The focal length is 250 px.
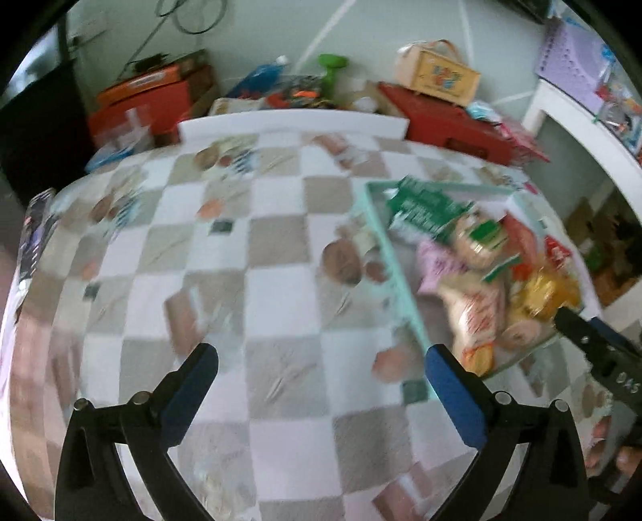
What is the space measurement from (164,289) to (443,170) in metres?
0.42

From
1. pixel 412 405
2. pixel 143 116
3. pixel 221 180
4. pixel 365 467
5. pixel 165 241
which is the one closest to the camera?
pixel 365 467

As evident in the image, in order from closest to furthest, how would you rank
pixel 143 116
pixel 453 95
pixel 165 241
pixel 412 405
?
pixel 412 405 < pixel 165 241 < pixel 143 116 < pixel 453 95

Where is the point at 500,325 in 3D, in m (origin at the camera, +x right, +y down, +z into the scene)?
(0.172, 0.047, 0.185)

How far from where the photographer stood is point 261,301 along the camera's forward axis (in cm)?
20.6

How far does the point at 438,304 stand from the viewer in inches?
8.51

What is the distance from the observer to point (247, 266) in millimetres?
223

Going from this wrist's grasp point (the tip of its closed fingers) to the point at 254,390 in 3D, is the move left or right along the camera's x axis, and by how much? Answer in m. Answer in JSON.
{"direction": "left", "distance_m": 0.049}

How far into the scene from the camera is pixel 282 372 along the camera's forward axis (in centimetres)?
17.7

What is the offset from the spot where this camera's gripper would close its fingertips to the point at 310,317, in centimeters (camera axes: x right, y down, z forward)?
(-0.8, 0.0, 7.3)

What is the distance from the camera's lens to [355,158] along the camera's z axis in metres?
0.32

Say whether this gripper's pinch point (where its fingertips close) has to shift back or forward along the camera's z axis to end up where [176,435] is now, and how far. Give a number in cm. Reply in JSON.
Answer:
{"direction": "back", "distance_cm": 7.1}

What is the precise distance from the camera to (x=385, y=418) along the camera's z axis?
0.16 metres

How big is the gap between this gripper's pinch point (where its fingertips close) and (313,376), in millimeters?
63

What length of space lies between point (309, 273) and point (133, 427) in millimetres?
191

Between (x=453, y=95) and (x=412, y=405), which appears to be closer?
(x=412, y=405)

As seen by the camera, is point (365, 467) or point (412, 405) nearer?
point (365, 467)

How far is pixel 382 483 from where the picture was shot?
0.13 m

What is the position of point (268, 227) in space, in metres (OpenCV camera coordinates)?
(-0.053, -0.051, 0.250)

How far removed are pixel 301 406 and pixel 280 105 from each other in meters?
0.55

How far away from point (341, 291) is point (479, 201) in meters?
0.28

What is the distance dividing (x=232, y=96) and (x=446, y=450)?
75.8 centimetres

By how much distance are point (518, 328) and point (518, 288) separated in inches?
1.90

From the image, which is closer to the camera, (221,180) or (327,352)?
(327,352)

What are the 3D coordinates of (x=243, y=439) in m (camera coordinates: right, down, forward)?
(-0.056, 0.121, 0.147)

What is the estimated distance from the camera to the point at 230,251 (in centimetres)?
23.0

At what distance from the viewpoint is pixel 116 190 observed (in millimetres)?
263
